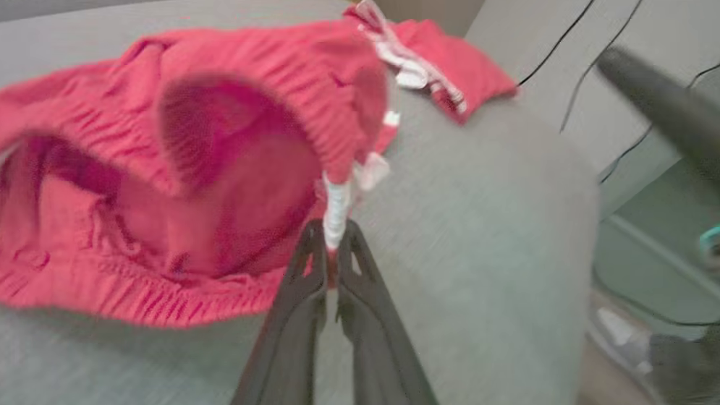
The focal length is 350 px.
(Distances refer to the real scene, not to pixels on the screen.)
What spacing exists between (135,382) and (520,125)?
44.4 cm

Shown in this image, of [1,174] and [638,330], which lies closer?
[1,174]

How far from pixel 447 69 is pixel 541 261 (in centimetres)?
22.2

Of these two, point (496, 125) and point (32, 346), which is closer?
point (32, 346)

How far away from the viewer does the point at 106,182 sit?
0.125 meters

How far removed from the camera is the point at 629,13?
0.738 meters

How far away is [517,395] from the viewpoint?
19.8 cm

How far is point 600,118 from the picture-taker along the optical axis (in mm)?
832

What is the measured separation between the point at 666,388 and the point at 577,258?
0.664 m

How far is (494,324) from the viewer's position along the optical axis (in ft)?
0.720

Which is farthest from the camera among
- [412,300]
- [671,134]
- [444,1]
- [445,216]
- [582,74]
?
[582,74]

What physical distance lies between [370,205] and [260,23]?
245 millimetres

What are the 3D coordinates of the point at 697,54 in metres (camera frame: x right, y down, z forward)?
(0.644, -0.283, 0.698)

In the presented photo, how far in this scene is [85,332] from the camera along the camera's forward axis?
0.119m

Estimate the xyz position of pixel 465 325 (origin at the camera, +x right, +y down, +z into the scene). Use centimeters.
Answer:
(6.0, 7.0, 20.7)

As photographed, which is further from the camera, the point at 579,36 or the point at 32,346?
the point at 579,36

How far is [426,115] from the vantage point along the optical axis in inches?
13.52

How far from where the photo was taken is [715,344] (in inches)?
25.66

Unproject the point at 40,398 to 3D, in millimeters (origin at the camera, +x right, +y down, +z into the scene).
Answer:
(-104, 64, 103)

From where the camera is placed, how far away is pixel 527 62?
2.923 feet

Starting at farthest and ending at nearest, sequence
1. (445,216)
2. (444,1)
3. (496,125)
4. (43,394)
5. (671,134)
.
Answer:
(444,1)
(496,125)
(445,216)
(671,134)
(43,394)

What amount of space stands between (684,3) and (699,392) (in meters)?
0.724

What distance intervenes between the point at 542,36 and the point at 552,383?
2.813ft
